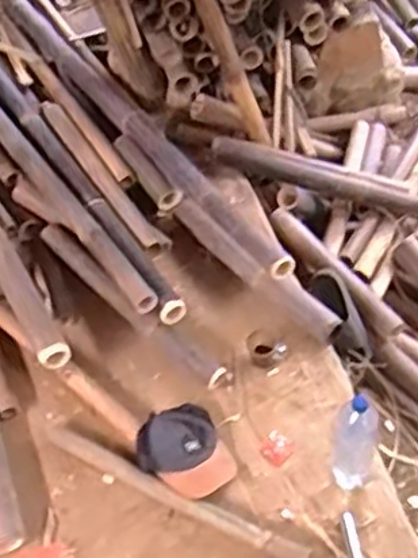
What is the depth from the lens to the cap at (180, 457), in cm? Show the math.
Opposite edges: (158, 412), (205, 497)
Actual size across the line of sight: about 22.2 cm
Size in pixels = sqrt((205 - 158)^2 + (497 - 412)^2) = 97 px
Focal length: about 780 px
Distance from the camera = focal length * actual size / size in pixels = 780 * 22.2 / 97 = 178.5 cm
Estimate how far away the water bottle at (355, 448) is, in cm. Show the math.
Opposite edges: (359, 393), (350, 491)
Actual size across the line of sight: about 20.9 cm
Size in pixels = sqrt((359 - 350)^2 + (491 - 393)^2) = 98 px
Distance from the camera = focal length * actual size / size in pixels = 780 * 20.9 / 98 = 166.3 cm
